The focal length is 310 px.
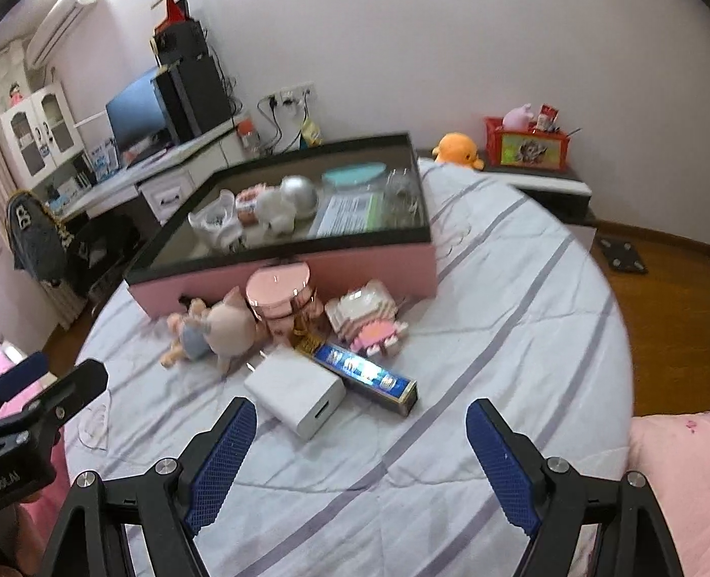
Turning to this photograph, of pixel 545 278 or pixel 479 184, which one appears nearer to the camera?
pixel 545 278

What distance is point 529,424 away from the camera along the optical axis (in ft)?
0.452

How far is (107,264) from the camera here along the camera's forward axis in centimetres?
140.1

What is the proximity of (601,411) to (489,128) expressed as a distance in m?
1.245

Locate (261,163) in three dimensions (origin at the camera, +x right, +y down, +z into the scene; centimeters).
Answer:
(-12.9, -17.5, 39.5)

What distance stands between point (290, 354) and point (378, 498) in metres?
0.099

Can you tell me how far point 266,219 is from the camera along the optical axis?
30.0cm

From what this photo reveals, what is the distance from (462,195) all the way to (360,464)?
0.288 m

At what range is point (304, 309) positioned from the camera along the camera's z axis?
0.193 m

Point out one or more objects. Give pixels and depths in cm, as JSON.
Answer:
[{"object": "blue tube box", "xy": [365, 373], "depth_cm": 16.9}, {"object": "white charger", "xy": [293, 396], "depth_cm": 16.3}, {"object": "bench", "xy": [492, 328], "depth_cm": 19.2}]

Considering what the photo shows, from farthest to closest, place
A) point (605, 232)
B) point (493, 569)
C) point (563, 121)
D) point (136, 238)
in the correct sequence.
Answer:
point (136, 238), point (605, 232), point (563, 121), point (493, 569)

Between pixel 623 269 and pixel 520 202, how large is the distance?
4.367ft

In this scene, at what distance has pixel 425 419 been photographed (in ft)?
0.514

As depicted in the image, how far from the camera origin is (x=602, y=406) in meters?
0.131

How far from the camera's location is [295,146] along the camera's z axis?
4.593ft

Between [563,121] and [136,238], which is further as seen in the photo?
[136,238]

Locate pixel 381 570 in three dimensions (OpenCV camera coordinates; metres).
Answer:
(0.012, 0.128, 0.099)

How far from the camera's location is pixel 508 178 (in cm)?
99.2
